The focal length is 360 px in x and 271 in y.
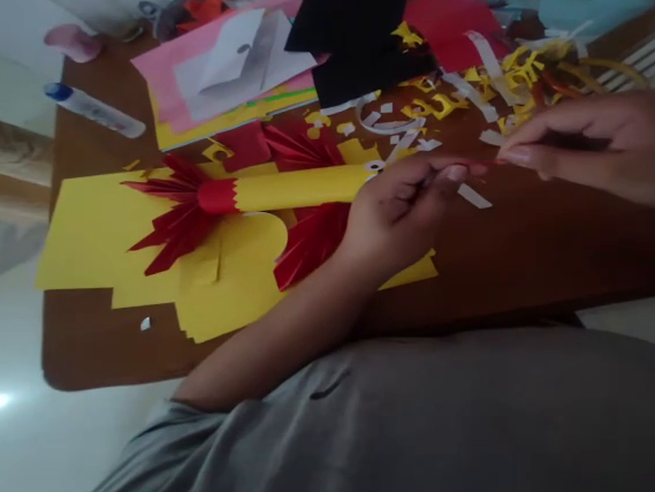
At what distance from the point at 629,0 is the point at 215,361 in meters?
0.664

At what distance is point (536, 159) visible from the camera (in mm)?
212

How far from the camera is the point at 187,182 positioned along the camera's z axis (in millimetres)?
466

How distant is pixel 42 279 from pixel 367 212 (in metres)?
0.511

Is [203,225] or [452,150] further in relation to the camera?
[203,225]

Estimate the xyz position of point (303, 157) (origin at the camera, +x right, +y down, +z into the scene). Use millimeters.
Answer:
(-28, -139, 417)

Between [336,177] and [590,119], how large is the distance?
25.6 cm

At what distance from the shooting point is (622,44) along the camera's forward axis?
0.321 metres

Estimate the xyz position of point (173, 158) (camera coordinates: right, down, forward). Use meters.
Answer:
(-0.199, -0.151, 0.473)

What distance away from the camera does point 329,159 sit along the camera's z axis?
40.5cm

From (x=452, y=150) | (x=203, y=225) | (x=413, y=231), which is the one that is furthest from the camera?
(x=203, y=225)

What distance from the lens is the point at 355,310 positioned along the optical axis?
31.9 cm

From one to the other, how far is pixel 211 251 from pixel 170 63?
1.294 ft

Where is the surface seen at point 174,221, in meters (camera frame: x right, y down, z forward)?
(-0.179, -0.041, 0.445)

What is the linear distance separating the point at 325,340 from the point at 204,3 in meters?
0.679

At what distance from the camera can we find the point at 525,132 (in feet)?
0.697

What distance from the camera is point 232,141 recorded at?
480 millimetres

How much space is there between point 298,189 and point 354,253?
0.530ft

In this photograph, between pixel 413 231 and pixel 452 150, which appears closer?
pixel 413 231

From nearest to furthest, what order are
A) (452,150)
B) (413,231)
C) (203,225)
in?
(413,231), (452,150), (203,225)

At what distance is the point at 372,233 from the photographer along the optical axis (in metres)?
0.264

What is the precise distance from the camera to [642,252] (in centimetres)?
34.9
